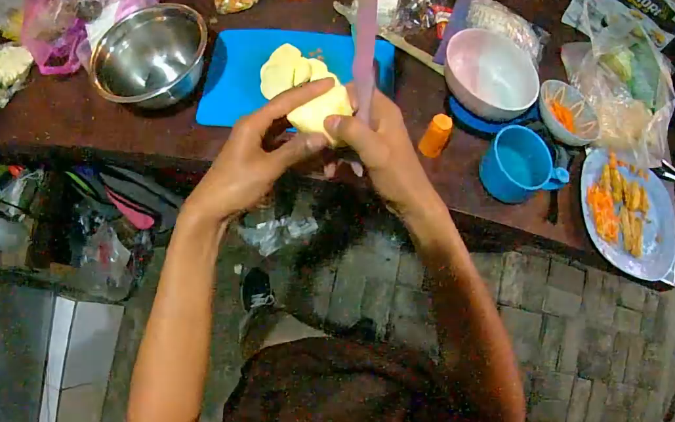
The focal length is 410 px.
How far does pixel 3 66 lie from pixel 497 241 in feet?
5.782

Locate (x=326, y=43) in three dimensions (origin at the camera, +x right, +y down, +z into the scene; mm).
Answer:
(-6, -286, 651)

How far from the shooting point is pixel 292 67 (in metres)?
0.580

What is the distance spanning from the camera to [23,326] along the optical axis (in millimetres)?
936

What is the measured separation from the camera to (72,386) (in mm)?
1016

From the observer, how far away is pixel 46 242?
1.071 meters

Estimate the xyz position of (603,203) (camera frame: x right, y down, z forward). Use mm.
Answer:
(464, -37, 587)

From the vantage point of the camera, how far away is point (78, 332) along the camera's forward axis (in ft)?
3.540

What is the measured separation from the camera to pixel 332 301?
1.442 m

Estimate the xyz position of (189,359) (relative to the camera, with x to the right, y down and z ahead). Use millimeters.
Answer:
(-135, 137, 338)

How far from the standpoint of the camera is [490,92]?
0.603 m

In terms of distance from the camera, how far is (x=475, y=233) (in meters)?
1.604

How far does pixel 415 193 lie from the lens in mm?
347
